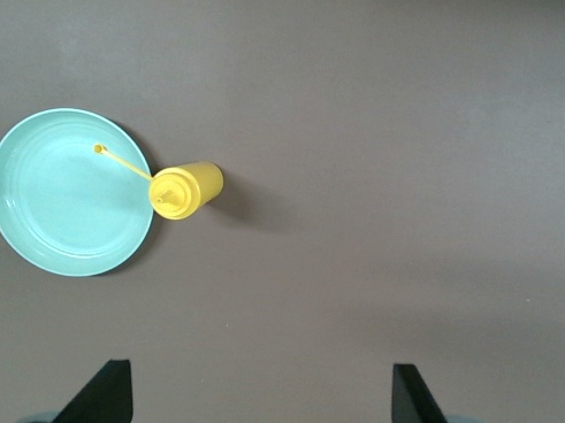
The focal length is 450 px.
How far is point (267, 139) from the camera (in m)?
0.530
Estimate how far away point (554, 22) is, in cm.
50.8
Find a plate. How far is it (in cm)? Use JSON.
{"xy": [70, 208], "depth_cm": 54.1}
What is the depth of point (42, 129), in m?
0.523
